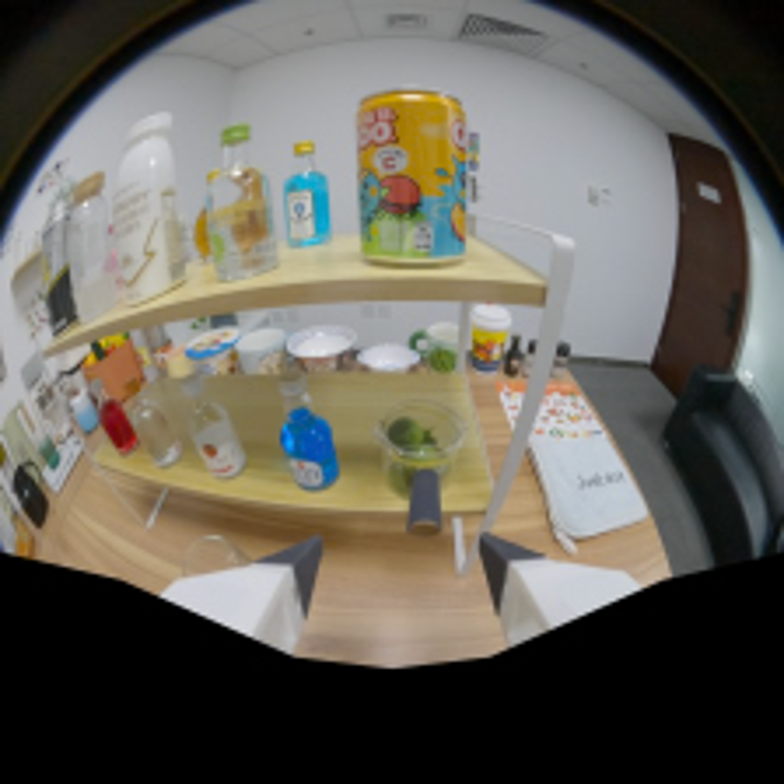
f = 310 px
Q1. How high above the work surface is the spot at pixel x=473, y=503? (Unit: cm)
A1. around 15.9 cm

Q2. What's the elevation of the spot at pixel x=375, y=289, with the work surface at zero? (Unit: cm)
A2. around 32.4 cm

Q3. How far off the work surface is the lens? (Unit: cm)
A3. around 36.1 cm

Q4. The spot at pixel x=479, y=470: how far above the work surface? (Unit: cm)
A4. around 15.9 cm

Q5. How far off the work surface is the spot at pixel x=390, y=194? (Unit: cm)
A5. around 36.5 cm

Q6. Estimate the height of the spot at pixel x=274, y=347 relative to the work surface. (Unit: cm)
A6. around 8.8 cm

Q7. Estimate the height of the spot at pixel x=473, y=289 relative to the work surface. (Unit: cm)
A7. around 32.4 cm

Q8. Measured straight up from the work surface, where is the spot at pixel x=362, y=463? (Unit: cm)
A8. around 15.8 cm

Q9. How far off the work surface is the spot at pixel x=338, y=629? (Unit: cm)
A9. around 0.0 cm

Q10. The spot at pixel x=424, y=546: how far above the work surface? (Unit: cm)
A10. around 0.0 cm

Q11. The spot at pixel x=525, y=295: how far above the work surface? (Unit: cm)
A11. around 32.3 cm

